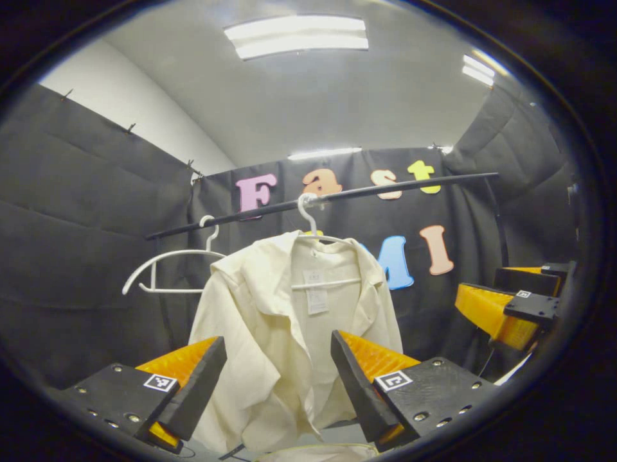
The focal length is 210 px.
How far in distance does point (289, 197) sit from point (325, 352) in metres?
1.046

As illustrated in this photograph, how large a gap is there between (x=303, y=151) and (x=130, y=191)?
8.114ft

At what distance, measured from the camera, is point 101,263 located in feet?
1.697

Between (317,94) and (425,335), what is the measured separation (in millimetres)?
2547

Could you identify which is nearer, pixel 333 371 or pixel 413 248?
pixel 333 371

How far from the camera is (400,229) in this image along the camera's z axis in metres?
1.016

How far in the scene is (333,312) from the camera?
0.391m

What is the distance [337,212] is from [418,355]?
0.988 m

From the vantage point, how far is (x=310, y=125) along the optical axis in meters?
2.311

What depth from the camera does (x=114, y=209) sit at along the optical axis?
64.6 centimetres

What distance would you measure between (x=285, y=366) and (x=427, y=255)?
91.7 centimetres

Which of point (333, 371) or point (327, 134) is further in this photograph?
point (327, 134)

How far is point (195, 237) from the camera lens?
1171 mm

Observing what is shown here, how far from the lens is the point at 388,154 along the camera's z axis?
1225mm

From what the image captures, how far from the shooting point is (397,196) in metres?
1.093

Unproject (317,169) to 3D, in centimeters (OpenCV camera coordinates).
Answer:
(6.6, -45.4, 129.2)

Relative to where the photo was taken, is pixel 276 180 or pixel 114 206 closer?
pixel 114 206

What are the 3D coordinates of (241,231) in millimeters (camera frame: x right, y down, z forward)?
(-404, 2, 1194)

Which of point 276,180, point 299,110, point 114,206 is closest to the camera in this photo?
point 114,206

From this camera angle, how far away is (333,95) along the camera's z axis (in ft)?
5.906

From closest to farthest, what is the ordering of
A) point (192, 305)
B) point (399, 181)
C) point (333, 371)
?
point (333, 371)
point (192, 305)
point (399, 181)

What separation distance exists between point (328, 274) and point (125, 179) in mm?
1143

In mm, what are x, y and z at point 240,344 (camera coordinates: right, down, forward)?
(-87, 179, 231)
